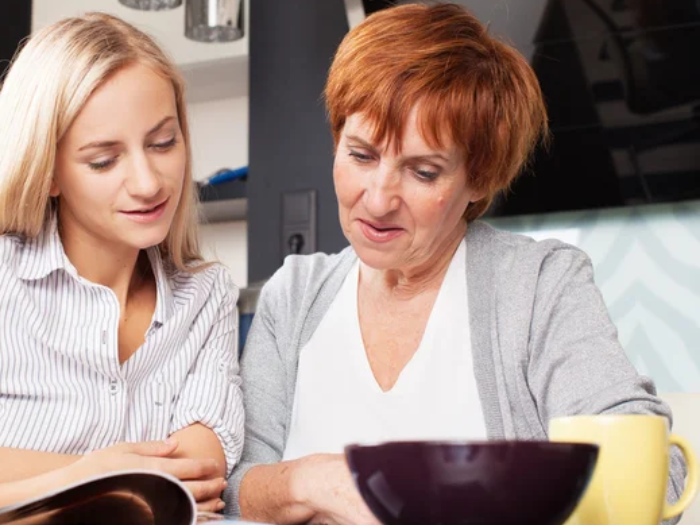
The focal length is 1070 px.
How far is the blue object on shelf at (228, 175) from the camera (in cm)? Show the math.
Edge pixels: (203, 182), (248, 172)
True span ≈ 14.0 cm
Span in pixels = √((248 − 203)² + (182 − 172)²) = 46 px
Depth = focal length × true span ÷ span in pixels = 1070 × 14.0 ÷ 46 = 325.7 cm
